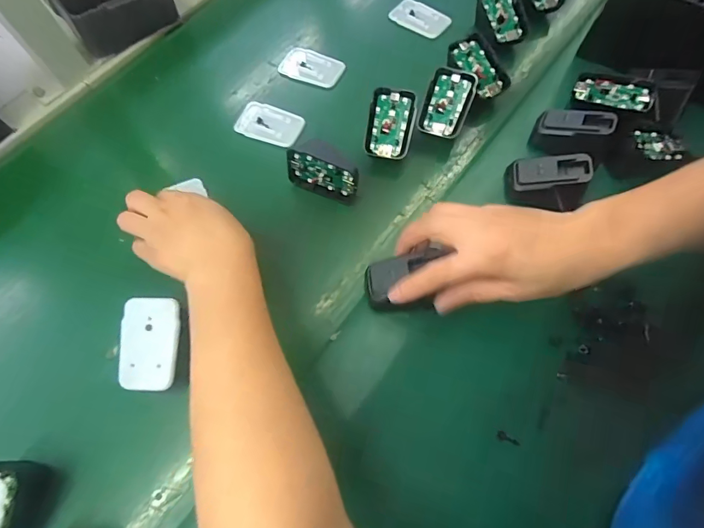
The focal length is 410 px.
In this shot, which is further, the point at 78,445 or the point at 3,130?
the point at 3,130

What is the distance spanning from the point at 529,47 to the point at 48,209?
1.909 feet

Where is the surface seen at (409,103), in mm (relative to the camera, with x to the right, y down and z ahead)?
(57, -158, 401)

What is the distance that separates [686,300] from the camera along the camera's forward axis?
0.33 m

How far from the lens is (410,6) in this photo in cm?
49.6

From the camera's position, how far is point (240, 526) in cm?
18.2

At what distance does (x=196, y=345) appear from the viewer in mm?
246

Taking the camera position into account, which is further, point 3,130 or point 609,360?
point 3,130

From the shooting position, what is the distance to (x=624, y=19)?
1.324ft

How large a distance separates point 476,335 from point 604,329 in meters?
0.10

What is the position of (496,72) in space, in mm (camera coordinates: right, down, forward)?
(151, -200, 427)

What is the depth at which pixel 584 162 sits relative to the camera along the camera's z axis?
0.36m

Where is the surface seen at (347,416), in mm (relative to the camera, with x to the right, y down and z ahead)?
(-3, 115, 306)

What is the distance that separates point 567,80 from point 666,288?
0.25 meters

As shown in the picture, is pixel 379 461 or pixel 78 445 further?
pixel 78 445

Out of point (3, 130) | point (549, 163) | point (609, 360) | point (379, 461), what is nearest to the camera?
point (379, 461)

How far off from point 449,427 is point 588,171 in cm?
24.4

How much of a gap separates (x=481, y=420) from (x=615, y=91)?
340 mm

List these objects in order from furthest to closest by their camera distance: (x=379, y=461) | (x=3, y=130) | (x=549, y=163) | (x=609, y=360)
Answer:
(x=3, y=130) > (x=549, y=163) > (x=609, y=360) > (x=379, y=461)

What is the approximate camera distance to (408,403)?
12.48 inches

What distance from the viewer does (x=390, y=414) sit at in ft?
1.02

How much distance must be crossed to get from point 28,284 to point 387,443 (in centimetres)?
38.8

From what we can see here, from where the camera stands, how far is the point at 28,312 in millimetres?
405
